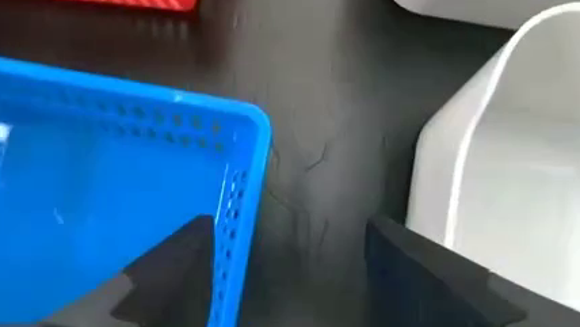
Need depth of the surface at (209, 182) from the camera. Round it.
19 cm
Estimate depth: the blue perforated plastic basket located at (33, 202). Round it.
18 cm
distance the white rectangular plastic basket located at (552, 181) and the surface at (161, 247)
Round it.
18 cm
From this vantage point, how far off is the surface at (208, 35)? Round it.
19 cm
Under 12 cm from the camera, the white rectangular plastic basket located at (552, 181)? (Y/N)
N
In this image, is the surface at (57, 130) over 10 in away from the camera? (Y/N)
N
